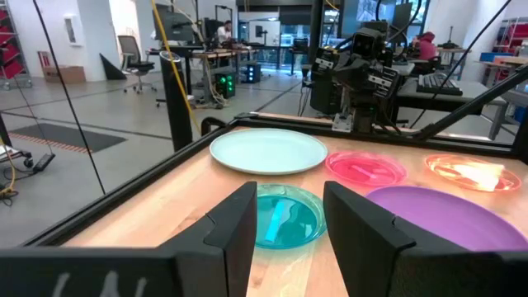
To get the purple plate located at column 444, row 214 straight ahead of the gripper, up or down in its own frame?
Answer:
down
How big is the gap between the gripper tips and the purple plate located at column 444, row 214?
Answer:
410 mm
